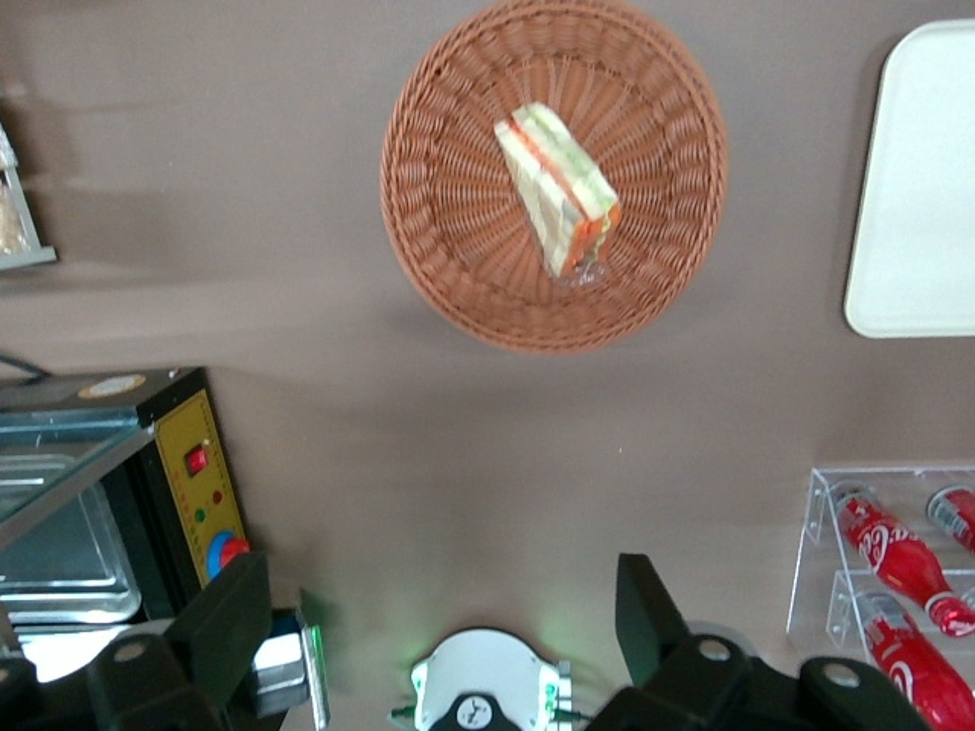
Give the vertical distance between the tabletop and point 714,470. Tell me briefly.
Point 714,470 is 0 in above the tabletop.

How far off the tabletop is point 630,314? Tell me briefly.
Relative to the tabletop, the height of point 630,314 is 2 in.

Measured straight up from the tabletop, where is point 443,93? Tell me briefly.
Point 443,93 is 1 in above the tabletop.

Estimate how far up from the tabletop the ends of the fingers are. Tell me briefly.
The tool tip's height over the tabletop is 18 in.

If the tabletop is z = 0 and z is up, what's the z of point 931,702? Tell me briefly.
Measured up from the tabletop, point 931,702 is at 8 in.

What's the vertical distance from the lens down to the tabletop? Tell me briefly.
The camera is 23 in above the tabletop.

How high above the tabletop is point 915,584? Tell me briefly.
Measured up from the tabletop, point 915,584 is at 6 in.

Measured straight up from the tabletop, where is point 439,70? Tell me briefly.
Measured up from the tabletop, point 439,70 is at 2 in.

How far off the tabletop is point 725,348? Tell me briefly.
Measured up from the tabletop, point 725,348 is at 0 in.

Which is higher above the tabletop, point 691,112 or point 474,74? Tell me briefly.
The one that's higher is point 691,112.

